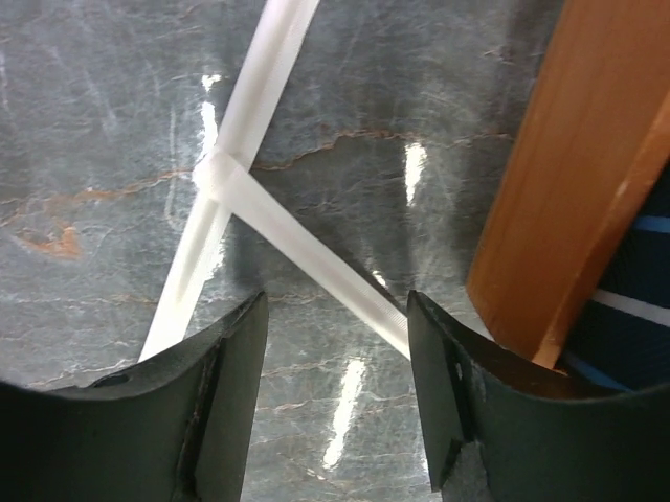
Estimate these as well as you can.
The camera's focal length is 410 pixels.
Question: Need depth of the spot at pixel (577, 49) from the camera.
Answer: 4.1 in

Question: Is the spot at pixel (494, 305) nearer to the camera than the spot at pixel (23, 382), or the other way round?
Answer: The spot at pixel (494, 305)

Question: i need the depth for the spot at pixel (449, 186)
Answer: 5.3 in

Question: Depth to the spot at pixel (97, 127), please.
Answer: 4.6 in

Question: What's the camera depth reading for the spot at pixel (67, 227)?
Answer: 5.2 in

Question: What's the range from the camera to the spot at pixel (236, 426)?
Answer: 4.2 in

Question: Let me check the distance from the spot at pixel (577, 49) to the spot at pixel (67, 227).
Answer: 6.3 in

